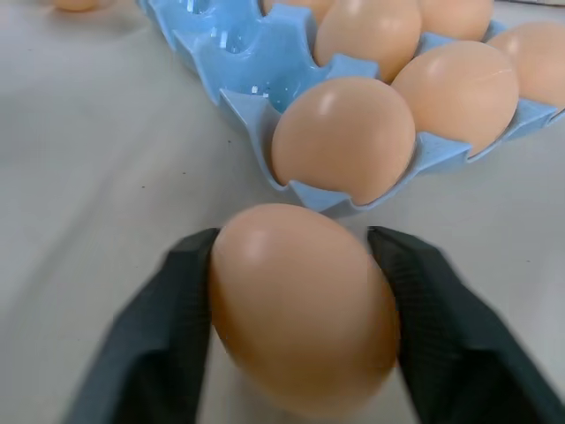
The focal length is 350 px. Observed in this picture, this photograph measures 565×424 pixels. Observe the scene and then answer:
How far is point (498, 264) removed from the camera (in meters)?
0.120

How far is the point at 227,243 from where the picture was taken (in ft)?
0.272

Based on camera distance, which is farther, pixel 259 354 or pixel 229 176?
pixel 229 176

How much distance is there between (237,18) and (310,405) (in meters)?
0.176

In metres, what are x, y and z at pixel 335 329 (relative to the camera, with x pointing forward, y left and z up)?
(0.069, -0.012, -0.024)

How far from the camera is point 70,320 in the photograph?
10.3 centimetres

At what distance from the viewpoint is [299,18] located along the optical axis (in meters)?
0.151

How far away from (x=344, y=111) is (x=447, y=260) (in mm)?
55

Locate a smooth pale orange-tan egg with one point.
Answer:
(305, 309)

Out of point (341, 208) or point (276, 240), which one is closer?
point (276, 240)

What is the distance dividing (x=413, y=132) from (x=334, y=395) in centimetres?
8.2

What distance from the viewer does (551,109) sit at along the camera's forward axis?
0.437 feet

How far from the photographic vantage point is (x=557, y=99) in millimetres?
138

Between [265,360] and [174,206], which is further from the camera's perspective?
[174,206]

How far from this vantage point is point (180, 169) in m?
0.145

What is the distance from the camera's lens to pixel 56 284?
11.1 cm

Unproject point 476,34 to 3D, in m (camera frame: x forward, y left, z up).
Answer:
(0.162, -0.094, 0.083)
